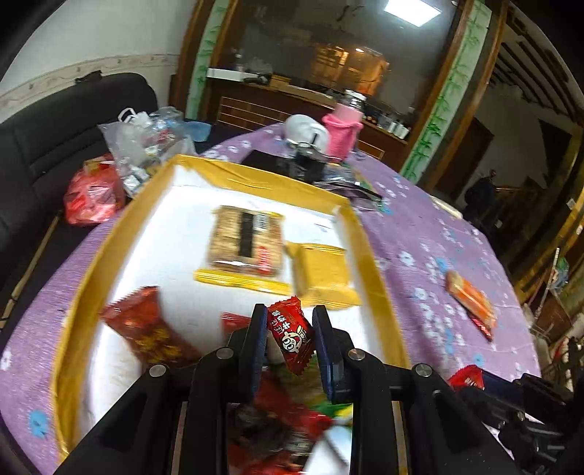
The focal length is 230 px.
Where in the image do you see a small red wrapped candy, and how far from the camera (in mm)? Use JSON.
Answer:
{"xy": [291, 337], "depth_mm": 106}

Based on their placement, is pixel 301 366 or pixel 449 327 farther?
pixel 449 327

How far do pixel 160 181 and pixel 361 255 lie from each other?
9.09 inches

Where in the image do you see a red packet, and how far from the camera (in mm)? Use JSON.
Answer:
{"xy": [145, 325], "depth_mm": 110}

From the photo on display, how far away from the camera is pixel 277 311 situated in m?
0.115

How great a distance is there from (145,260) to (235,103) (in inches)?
49.23

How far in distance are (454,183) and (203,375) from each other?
5.376 m

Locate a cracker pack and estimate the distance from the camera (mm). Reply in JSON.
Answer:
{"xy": [248, 240], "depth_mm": 203}

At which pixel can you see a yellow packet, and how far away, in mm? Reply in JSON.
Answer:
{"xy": [321, 274], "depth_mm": 189}

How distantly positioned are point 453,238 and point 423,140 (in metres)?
1.009

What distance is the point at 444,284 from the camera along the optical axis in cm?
30.3

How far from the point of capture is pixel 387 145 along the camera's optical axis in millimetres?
1060

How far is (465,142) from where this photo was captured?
3099mm

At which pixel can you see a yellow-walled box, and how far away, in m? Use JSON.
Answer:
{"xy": [109, 249], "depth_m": 0.125}

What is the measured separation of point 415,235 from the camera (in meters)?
0.382

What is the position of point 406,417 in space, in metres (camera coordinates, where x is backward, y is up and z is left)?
(-0.053, -0.057, -0.041)

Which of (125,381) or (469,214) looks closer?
(125,381)

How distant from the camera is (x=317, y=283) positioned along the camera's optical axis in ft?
0.591

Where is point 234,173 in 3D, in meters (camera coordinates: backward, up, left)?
(-0.255, 0.096, 0.065)

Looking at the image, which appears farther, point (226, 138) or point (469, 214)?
point (469, 214)

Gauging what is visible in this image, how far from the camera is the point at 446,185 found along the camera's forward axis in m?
3.828

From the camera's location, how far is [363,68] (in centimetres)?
92.4
